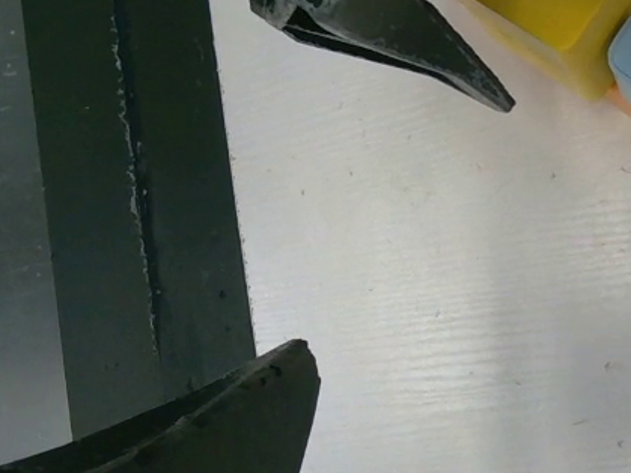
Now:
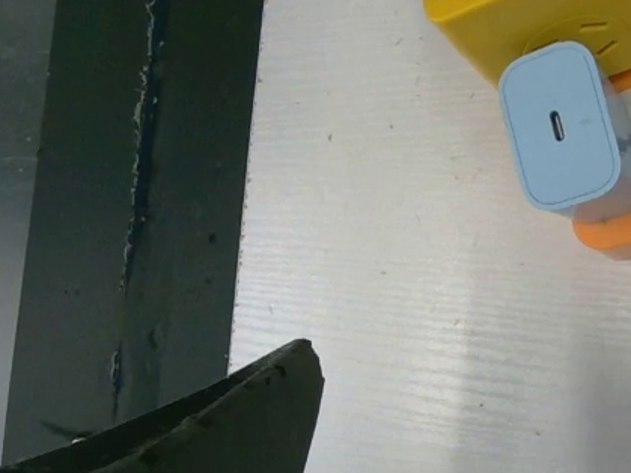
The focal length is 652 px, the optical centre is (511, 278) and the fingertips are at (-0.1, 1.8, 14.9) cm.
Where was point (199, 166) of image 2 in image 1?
[197, 238]
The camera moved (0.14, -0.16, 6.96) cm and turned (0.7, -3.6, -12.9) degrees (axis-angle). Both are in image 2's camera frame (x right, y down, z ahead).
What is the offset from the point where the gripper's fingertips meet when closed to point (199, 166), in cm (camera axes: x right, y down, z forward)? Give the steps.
Same point in image 1: (197, 238)
Lens distortion: small
With the camera's turn undone = (197, 238) rotated by (-0.7, 3.6, 12.9) degrees = (261, 184)
Parallax in x = 261 - 199 = 62 px
Pixels from centre = 261 - 511 = -250 px
Depth = (focal length * move right - pixels from centre * move ahead) / parallax = (652 * 0.14 - (-250) * 6.96) / 62 = (91.28 - (-1740)) / 62 = 1831.28 / 62 = 29.5 cm
Right of the camera = (x - centre x) * depth / focal length = (199 - 511) * 29.5 / 652 = -14.1 cm
Down from the camera = (y - centre y) * depth / focal length = (166 - 278) * 29.5 / 652 = -5.1 cm
Offset = (right, down, depth) - fingertips = (-14.1, -5.1, 29.5) - (-0.1, 1.8, 14.9) = (-14.0, -6.9, 14.6) cm
If I closed now, would that point be between the fingertips? no
